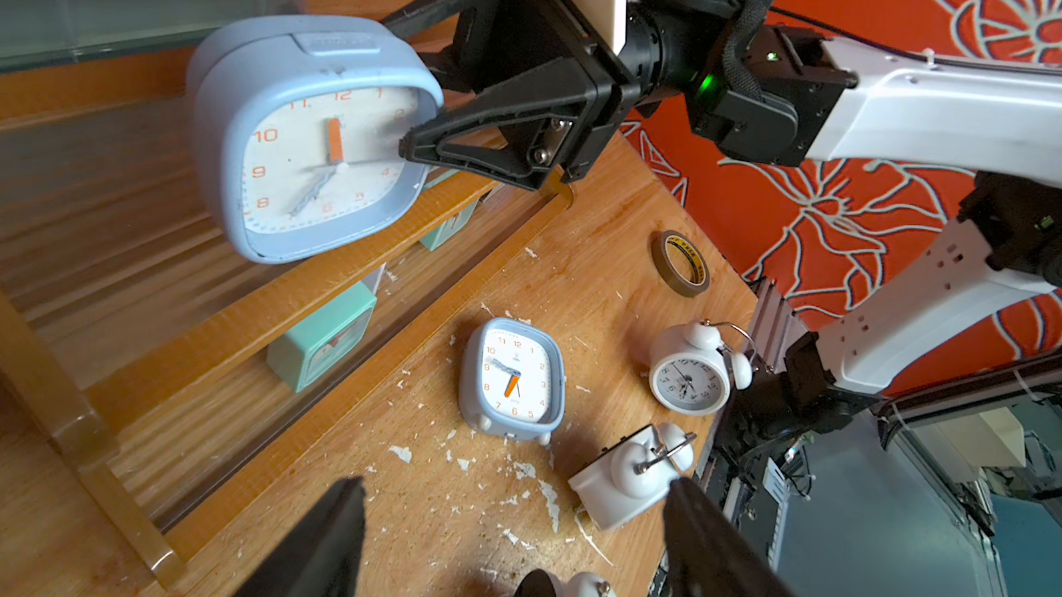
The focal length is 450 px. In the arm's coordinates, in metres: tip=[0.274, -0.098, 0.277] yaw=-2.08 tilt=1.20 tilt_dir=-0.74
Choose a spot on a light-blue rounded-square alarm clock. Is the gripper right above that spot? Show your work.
Light-blue rounded-square alarm clock: at (308, 91)
Where the gripper would land: (293, 581)
Offset right in the picture ~ -0.066 m (measured parallel to the ground, though from here the point appears right of the landing spot)
Offset up in the picture ~ 0.103 m
Picture right, in the arm's axes = (cos(yaw), sin(yaw)) = (cos(-2.08), sin(-2.08)) = (-0.487, -0.873)
Picture up, in the arm's axes = (-sin(yaw), cos(yaw)) = (0.873, -0.487)
Move = offset right * picture right + offset up * picture up = -0.066 * (-0.487, -0.873) + 0.103 * (0.873, -0.487) = (0.122, 0.007) m
New position = tip + move = (0.274, -0.098) + (0.122, 0.007) = (0.396, -0.091) m
Distance to move = sqrt(0.122**2 + 0.007**2) = 0.122 m
Lined up (within 0.02 m)? 0.122 >= 0.02, so no
